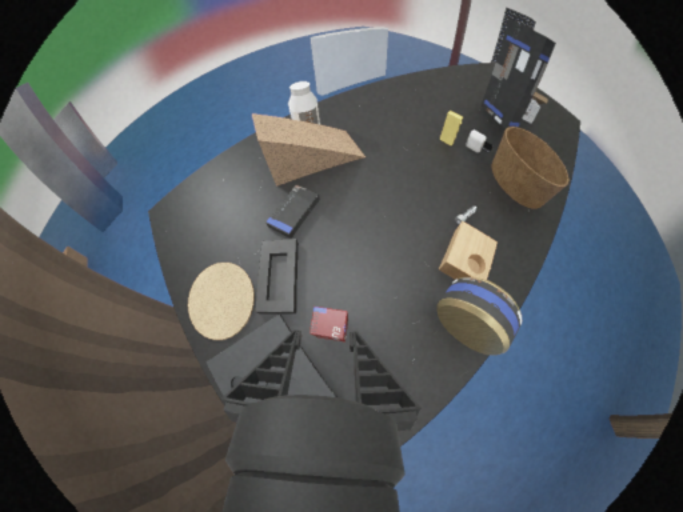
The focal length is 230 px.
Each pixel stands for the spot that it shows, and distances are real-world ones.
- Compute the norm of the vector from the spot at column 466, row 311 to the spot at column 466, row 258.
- about 88 mm
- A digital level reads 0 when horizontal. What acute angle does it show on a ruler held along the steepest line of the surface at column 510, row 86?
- about 90 deg
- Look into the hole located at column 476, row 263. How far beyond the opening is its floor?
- about 14 mm
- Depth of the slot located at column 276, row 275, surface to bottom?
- about 9 mm
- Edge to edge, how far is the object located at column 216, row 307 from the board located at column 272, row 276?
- about 7 mm
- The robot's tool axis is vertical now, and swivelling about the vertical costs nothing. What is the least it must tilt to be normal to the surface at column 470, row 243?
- about 0 deg
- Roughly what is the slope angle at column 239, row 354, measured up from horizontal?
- about 0 deg
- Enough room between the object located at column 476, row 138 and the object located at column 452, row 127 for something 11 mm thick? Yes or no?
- yes
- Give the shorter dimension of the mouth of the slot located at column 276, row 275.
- about 22 mm
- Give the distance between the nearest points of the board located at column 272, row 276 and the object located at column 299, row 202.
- about 6 mm
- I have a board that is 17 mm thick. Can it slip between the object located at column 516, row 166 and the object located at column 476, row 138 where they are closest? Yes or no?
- no
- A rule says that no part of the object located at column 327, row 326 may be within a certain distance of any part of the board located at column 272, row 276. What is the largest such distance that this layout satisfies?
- about 29 mm
